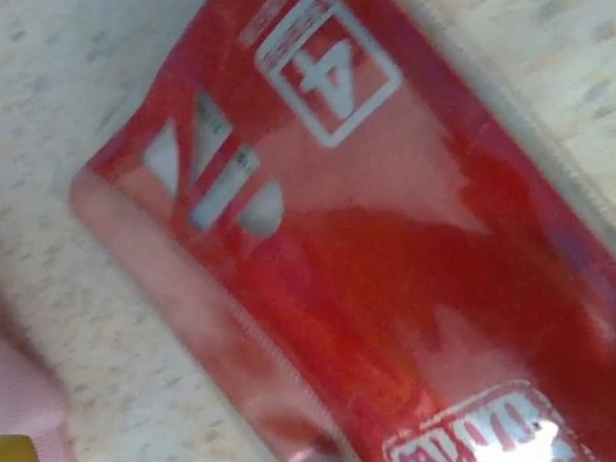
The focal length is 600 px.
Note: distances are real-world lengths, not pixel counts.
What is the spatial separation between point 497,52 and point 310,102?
31 millimetres

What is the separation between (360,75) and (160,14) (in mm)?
51

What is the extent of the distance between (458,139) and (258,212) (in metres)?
0.039

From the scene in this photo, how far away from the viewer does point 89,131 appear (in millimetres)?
143

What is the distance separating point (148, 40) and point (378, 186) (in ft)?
0.205

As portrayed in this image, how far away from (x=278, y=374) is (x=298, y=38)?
6.3 cm

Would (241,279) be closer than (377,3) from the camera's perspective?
No

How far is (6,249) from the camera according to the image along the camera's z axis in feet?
0.566

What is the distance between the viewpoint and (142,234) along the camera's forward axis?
0.127m

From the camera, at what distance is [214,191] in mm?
115

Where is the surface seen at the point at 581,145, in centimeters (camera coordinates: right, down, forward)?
(4.2, -1.3, 9.0)

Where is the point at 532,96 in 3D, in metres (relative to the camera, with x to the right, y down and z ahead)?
(0.035, -0.021, 0.092)

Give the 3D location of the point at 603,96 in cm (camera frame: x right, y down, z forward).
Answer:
(4.3, -2.0, 8.7)

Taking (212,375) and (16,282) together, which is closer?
(212,375)

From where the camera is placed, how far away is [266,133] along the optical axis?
10.6 centimetres

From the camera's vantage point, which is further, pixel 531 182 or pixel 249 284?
pixel 249 284

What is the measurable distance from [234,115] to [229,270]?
0.030 meters

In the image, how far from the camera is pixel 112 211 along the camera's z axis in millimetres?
130

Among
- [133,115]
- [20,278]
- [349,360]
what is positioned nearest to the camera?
[349,360]

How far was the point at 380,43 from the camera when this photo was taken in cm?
9.4

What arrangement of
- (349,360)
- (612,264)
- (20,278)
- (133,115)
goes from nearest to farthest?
1. (612,264)
2. (349,360)
3. (133,115)
4. (20,278)

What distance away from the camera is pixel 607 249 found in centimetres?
8.7

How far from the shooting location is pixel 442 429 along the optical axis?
10.4 cm
